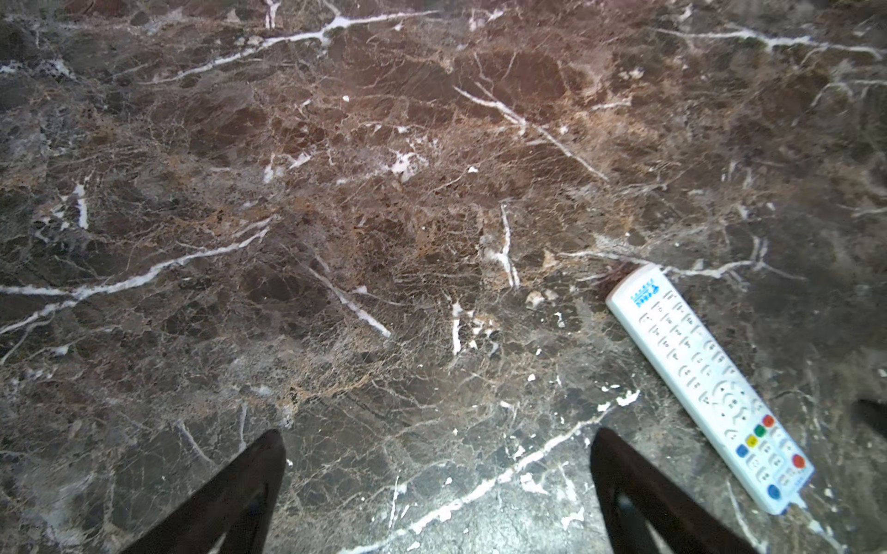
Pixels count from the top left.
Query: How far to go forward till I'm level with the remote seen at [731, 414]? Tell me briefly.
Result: Approximately 3.9 inches.
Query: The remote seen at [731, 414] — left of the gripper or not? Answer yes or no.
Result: no
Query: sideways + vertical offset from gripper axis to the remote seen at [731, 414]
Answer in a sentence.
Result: The gripper should go 8.9 inches to the right and 4.3 inches down.
